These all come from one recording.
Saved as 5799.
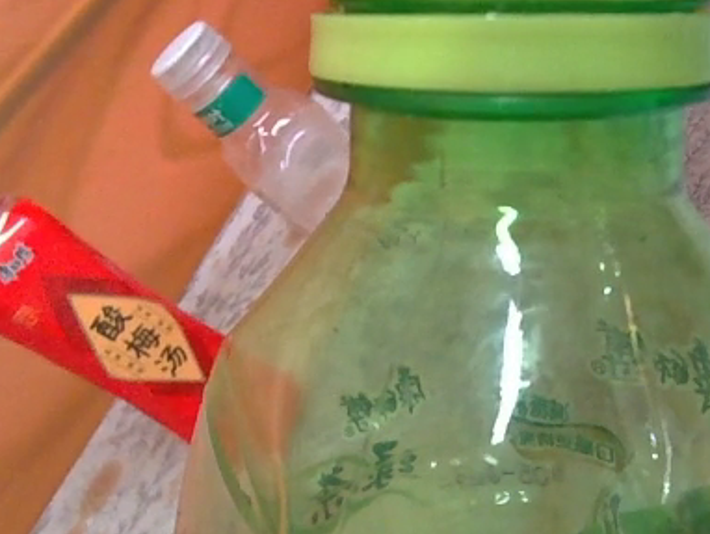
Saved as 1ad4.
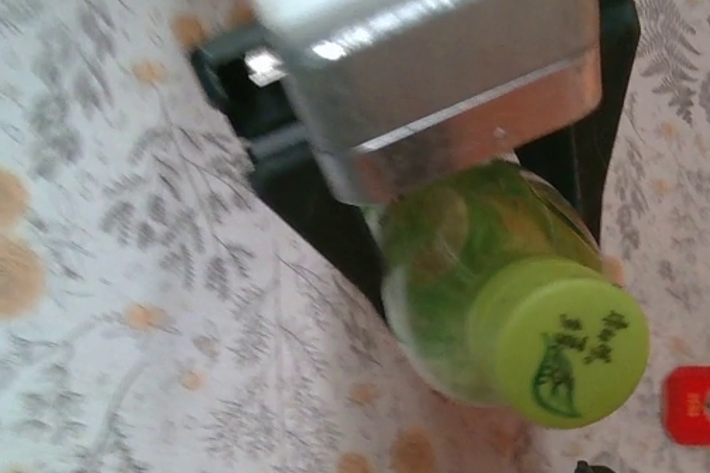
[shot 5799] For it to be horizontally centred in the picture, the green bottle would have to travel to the left.
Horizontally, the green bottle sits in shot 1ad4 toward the right.
